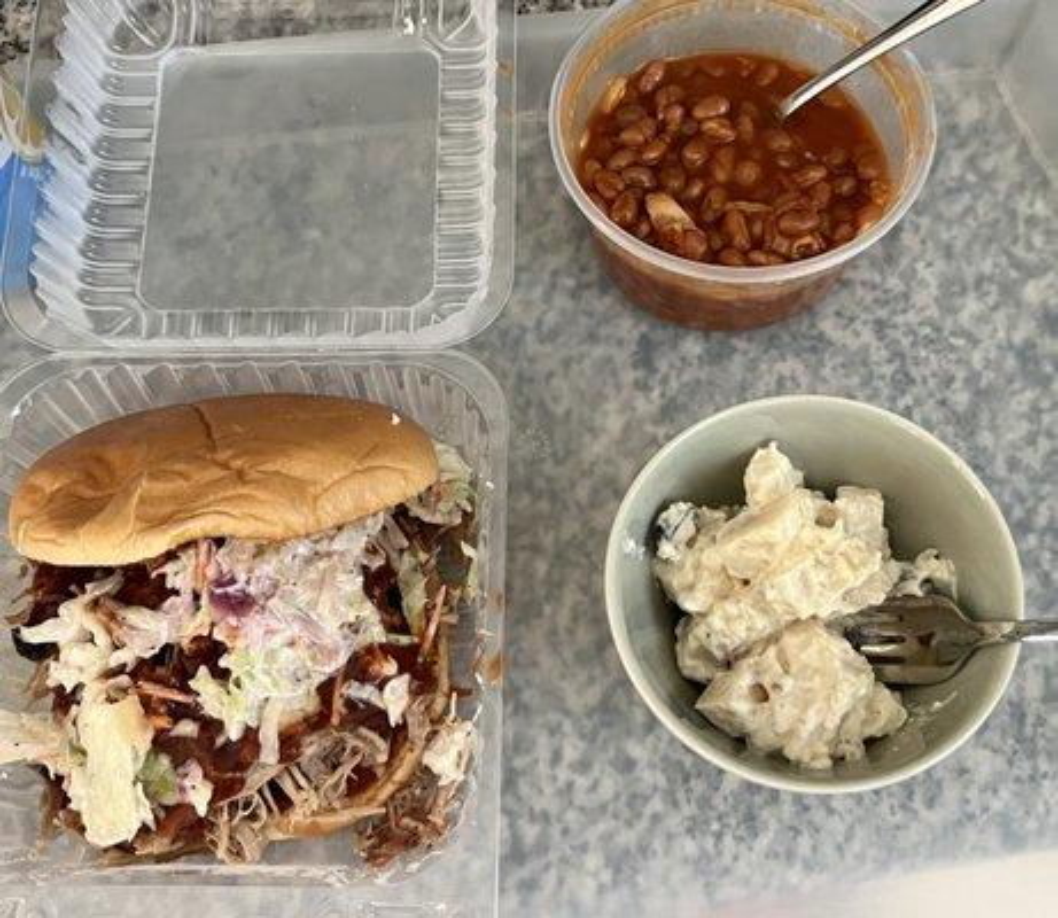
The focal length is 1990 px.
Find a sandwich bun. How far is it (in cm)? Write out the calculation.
Location: (214, 478)
Endpoints: (12, 510), (430, 441)
Apparent size = √((430 - 12)² + (510 - 441)²) = 424 px
Physical size ≈ 11.3 cm
Depth = focal length × physical size / apparent size = 1990 × 11.3 / 424 = 53.0 cm
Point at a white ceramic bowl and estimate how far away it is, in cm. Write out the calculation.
Location: (914, 528)
Endpoints: (616, 519), (1020, 616)
Apparent size = √((1020 - 616)² + (616 - 519)²) = 415 px
Physical size ≈ 11.3 cm
Depth = focal length × physical size / apparent size = 1990 × 11.3 / 415 = 54.2 cm
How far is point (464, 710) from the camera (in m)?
0.56
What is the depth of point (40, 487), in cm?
54.0
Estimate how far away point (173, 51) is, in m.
0.64
